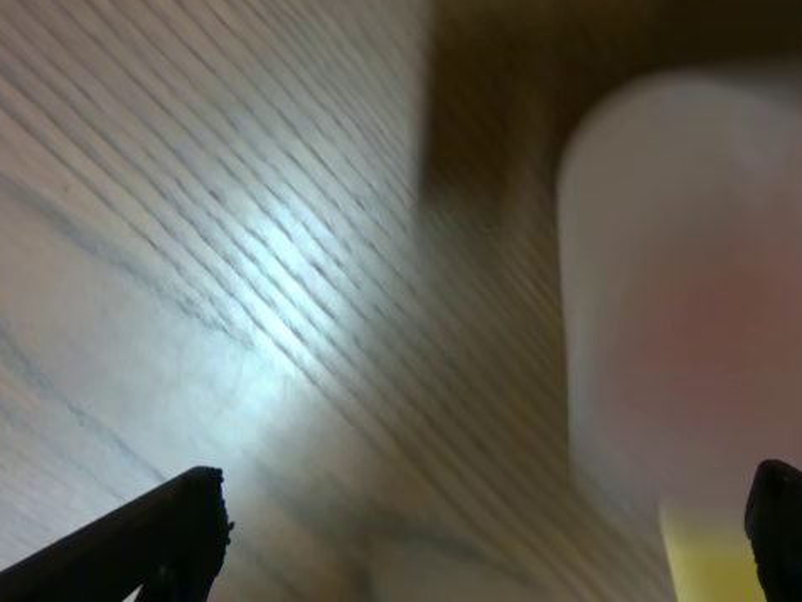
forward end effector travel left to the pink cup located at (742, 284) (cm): 8.4
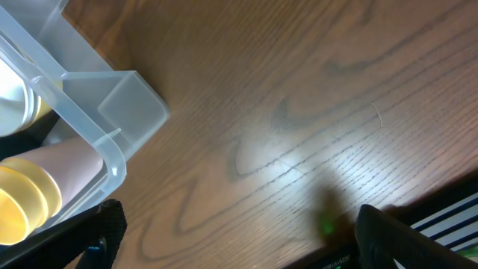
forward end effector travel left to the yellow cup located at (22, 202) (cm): 9.2
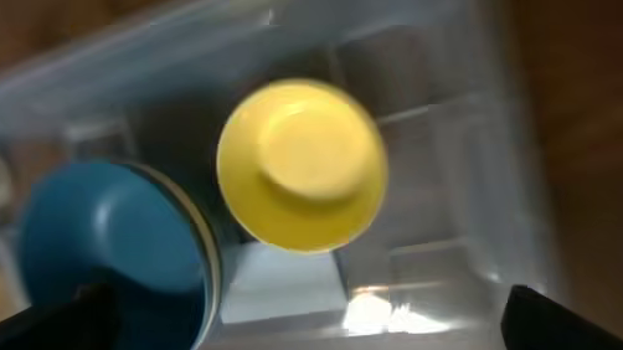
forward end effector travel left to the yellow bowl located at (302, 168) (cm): 22.4
